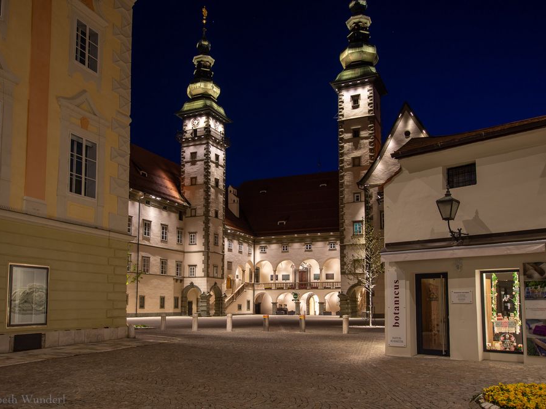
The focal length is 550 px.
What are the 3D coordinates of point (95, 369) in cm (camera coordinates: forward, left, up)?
(1214, 395, -368)

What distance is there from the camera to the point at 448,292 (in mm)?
14786

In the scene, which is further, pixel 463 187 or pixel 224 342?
pixel 224 342

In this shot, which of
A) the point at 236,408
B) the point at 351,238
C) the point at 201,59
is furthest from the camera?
the point at 201,59

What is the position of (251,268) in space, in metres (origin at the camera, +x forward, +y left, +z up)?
(71.65, 2.82, -8.36)

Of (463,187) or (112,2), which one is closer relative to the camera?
(463,187)

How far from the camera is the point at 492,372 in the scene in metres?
12.2

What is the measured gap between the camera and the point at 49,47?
17.7m

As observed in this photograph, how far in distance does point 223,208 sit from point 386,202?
48161mm

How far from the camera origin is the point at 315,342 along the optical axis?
829 inches

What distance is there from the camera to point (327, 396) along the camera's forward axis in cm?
947

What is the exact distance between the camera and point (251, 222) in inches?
2934

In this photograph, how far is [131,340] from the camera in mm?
19882

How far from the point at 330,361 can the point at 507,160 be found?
6.91 m

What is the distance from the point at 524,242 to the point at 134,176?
45.1 metres

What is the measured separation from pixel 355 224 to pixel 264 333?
1185 inches

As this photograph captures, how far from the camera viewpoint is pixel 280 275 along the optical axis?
7102cm

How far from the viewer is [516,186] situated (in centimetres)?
1377

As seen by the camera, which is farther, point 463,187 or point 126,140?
point 126,140

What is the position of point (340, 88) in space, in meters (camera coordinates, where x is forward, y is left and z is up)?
(58.92, -7.24, 12.46)

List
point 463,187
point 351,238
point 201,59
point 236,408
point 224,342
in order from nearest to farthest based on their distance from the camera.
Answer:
point 236,408, point 463,187, point 224,342, point 351,238, point 201,59

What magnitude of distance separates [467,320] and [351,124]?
4479cm

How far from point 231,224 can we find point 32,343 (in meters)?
51.1
